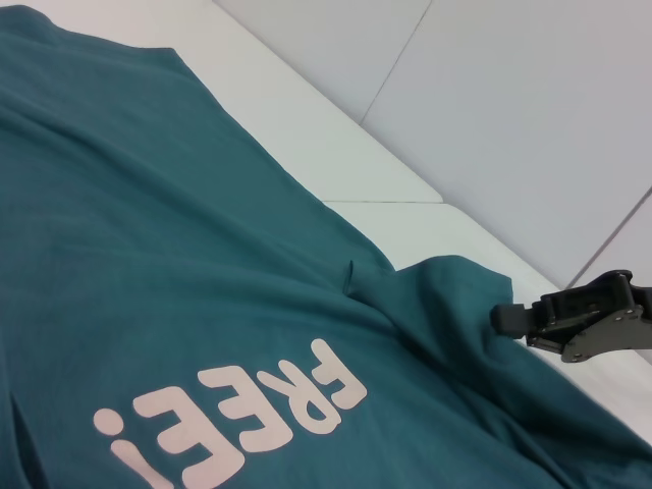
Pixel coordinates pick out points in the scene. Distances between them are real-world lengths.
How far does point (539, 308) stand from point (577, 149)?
0.422 m

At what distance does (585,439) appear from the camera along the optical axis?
1.315 ft

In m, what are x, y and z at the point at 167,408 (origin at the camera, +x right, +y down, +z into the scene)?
(-0.070, 0.074, 0.289)

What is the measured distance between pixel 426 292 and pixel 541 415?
108 millimetres

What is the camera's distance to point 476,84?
2.706ft

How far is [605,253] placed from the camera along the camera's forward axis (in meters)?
0.748

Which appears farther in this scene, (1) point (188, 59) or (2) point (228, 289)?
(1) point (188, 59)

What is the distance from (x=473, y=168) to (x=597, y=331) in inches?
18.52

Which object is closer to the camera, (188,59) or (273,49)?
(188,59)

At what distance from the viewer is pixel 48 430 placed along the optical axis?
248 mm

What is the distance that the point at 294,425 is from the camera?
12.74 inches

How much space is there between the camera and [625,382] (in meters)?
0.631

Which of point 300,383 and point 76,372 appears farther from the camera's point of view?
point 300,383

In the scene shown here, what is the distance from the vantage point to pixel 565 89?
758mm

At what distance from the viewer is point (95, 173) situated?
0.420m

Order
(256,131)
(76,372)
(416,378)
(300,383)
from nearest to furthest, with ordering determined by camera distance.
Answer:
(76,372)
(300,383)
(416,378)
(256,131)

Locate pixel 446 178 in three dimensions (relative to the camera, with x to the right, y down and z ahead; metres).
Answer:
(0.177, -0.098, 0.864)

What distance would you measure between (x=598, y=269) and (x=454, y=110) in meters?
0.278

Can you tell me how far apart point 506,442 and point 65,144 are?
353 millimetres

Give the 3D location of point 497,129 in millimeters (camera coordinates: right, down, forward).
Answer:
(232, -155, 813)

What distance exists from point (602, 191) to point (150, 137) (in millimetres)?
530

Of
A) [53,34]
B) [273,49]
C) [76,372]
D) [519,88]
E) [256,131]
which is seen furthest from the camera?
[273,49]

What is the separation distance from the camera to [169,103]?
587mm
